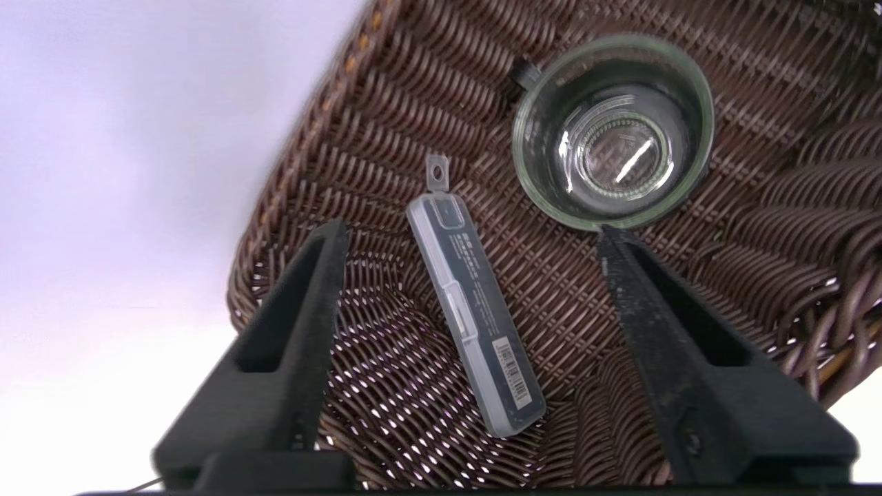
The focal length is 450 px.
gripper opening for the slim translucent plastic case (mm) ... 31
the slim translucent plastic case depth (mm) ... 224
longest extent of the slim translucent plastic case (mm) ... 130
